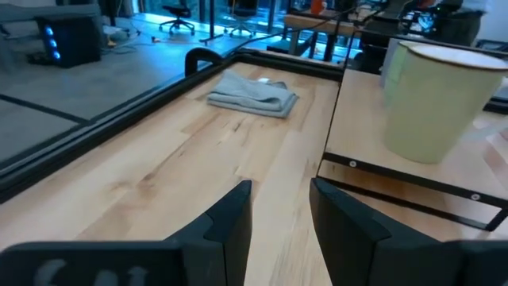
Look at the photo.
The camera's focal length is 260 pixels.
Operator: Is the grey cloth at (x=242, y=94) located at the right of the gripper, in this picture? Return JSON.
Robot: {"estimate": false}
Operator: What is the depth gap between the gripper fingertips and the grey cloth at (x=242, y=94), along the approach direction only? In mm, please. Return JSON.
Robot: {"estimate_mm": 403}
